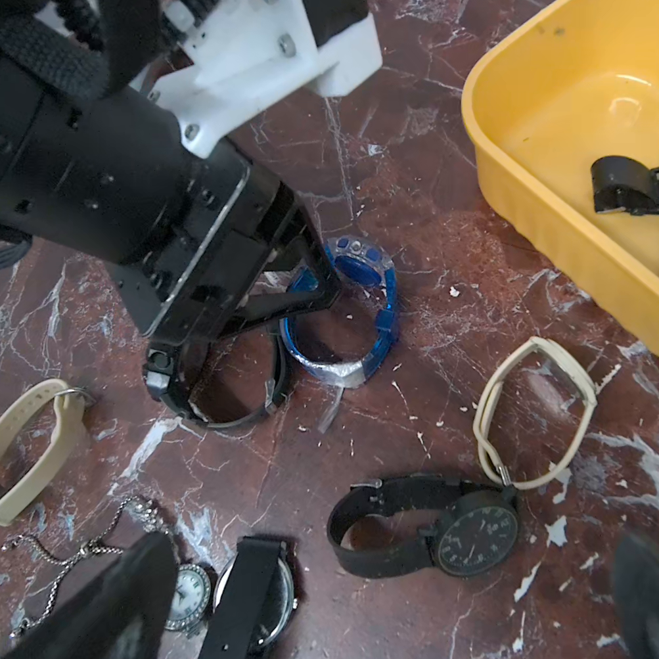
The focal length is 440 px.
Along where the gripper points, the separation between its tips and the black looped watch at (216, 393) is 6 inches.
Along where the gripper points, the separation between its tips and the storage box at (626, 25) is 10 inches.
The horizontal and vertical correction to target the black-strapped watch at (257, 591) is 2 inches to the left and 4 inches down.
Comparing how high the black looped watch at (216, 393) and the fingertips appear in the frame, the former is higher.
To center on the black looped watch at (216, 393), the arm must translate left.
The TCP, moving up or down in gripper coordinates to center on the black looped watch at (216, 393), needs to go 3 inches down.
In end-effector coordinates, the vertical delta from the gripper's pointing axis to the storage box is 4 inches up.
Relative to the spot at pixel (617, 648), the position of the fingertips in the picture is higher.
